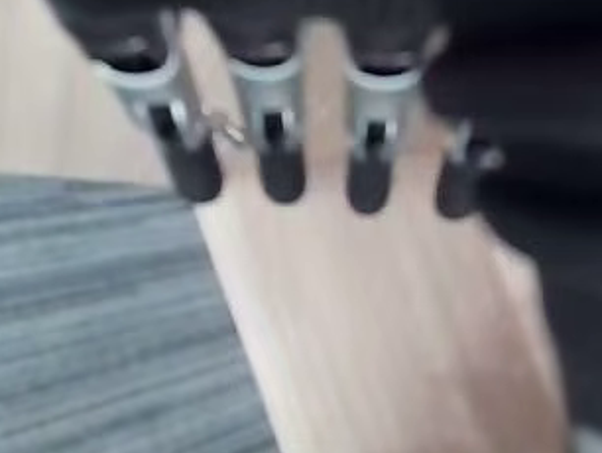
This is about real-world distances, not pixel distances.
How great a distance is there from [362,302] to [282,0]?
0.58 meters

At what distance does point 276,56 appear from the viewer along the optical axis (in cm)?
13.0

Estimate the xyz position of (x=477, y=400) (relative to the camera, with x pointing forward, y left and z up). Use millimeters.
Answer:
(648, -202, -198)

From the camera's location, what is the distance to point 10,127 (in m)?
0.47

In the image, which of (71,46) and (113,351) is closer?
(71,46)

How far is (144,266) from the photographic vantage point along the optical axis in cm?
61.9

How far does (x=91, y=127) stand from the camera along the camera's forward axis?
48.5 centimetres

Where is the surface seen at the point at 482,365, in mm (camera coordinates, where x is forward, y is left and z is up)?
(670, -215, -161)

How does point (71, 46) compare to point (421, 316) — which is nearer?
point (71, 46)

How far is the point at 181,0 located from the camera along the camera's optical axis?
71mm

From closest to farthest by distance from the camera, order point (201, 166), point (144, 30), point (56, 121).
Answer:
1. point (144, 30)
2. point (201, 166)
3. point (56, 121)

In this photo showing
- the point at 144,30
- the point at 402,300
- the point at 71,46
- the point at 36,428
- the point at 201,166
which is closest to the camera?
the point at 144,30

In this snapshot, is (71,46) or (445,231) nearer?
(71,46)

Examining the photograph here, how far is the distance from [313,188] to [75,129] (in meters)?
0.25

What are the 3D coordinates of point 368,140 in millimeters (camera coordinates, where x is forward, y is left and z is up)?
(139, -16, 19)

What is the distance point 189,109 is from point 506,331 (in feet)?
2.14

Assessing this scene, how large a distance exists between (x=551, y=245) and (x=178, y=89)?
0.10m

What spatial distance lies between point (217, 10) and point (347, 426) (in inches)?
21.77

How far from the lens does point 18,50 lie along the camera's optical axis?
39.0 centimetres

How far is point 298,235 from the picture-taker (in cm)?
62.5

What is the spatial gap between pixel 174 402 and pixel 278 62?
508 mm

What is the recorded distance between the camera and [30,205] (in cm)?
59.4

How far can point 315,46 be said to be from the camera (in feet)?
1.43
